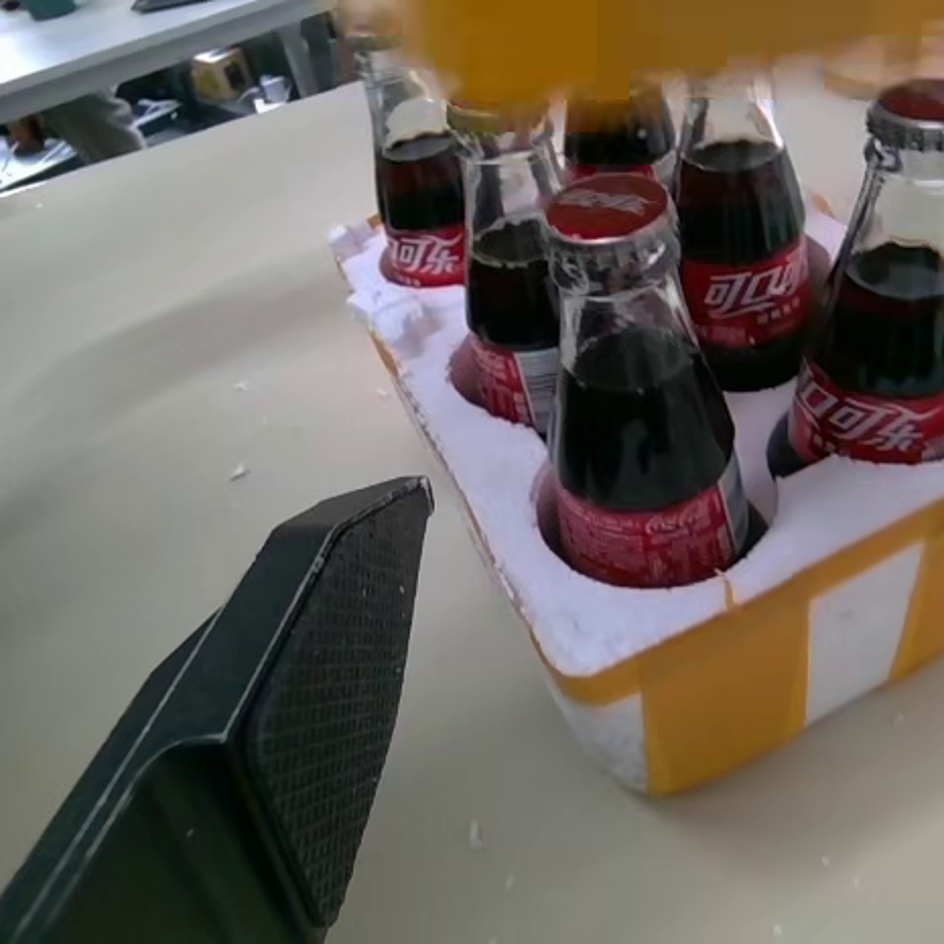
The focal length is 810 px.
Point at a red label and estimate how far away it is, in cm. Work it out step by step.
Location: (744, 305)
Edges: (744, 264), (760, 342)
Apparent span = √((760 − 744)² + (342 − 264)²) = 80 px
Actual span ≈ 2.5 cm
Distance from the camera = focal length × actual span ÷ apparent span = 810 × 2.5 ÷ 80 = 25.3 cm
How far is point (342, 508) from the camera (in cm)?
8.5
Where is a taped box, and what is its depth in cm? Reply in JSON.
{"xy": [675, 685], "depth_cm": 19.7}
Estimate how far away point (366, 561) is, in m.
0.080
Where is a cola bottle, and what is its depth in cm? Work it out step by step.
Location: (652, 512)
Edges: (616, 175), (661, 585)
Apparent span = √((661 − 616)² + (585 − 175)²) = 412 px
Actual span ≈ 9.4 cm
Distance from the camera = focal length × actual span ÷ apparent span = 810 × 9.4 ÷ 412 = 18.5 cm
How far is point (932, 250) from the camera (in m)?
0.187
